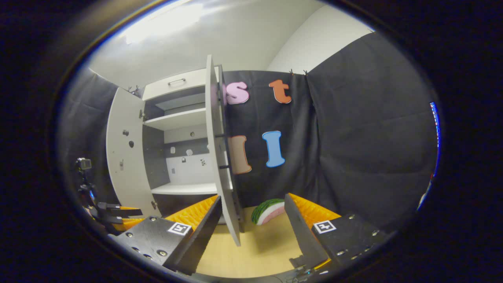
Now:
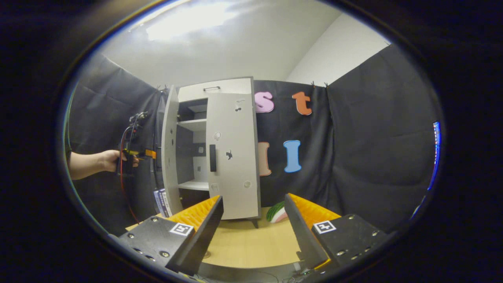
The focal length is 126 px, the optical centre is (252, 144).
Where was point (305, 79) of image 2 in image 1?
[283, 68]
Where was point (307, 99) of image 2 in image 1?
[285, 86]
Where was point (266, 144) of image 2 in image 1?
[243, 138]
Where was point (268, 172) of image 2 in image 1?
[249, 168]
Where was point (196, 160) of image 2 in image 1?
[169, 161]
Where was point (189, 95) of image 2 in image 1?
[155, 91]
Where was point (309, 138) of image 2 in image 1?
[290, 128]
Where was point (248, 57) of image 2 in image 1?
[224, 51]
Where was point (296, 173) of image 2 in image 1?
[280, 168]
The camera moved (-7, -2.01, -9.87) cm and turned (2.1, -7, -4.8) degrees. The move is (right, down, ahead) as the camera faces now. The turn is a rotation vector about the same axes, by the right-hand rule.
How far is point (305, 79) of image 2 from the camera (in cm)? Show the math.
In image 1: (283, 68)
Lens distortion: too large to triangulate
Estimated depth ≈ 173.2 cm
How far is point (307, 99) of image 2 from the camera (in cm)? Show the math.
In image 1: (285, 86)
Lens distortion: too large to triangulate
Estimated depth ≈ 110.6 cm
